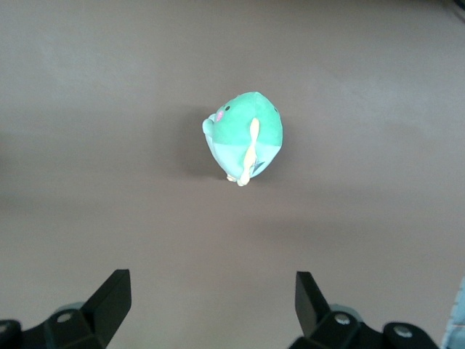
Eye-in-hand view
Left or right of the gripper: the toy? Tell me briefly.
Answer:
Easy: right.
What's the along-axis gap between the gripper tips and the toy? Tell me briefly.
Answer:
About 0.226 meters along the axis.
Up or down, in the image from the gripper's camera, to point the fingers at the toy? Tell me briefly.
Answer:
Up, in the image.
